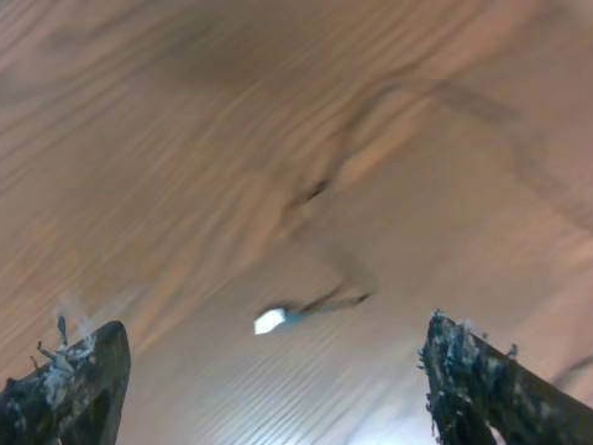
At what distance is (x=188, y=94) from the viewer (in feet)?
1.190

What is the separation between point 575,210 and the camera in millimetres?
356

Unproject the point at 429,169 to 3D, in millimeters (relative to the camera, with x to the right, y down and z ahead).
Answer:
(115, -46, 358)

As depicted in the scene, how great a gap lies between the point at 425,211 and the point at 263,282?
152 millimetres

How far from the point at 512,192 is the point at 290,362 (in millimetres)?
240

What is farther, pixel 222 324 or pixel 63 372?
pixel 222 324

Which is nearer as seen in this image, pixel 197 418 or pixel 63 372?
pixel 63 372

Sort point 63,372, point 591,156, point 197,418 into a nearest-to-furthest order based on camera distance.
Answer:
point 63,372 → point 197,418 → point 591,156

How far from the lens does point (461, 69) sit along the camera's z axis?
36.9cm

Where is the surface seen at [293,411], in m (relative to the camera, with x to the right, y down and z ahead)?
(-0.003, 0.157, 0.334)

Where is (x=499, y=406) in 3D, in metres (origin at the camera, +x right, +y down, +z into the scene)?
(0.035, 0.031, 0.071)

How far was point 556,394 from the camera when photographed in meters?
0.066

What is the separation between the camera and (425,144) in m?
0.361

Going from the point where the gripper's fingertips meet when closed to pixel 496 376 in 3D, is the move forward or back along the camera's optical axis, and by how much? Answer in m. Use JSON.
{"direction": "back", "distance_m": 0.023}

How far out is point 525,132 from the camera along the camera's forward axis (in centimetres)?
36.3

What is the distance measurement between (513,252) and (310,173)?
185 mm

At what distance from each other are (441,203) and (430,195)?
11mm

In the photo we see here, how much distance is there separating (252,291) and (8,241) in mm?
228

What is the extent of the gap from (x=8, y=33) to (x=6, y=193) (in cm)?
15.8

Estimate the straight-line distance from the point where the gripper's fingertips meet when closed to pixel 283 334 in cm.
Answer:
25.4

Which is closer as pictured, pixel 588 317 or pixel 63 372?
pixel 63 372

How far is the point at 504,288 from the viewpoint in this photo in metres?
0.348

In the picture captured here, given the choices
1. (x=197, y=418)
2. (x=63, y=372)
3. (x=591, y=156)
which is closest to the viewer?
(x=63, y=372)

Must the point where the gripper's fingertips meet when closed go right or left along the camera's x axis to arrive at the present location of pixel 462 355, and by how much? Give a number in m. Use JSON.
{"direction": "right", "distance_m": 0.040}

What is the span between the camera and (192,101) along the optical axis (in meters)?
0.362

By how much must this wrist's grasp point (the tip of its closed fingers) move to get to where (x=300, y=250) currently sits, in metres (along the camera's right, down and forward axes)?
(0.010, -0.010, 0.254)

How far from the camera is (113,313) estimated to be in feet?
1.115
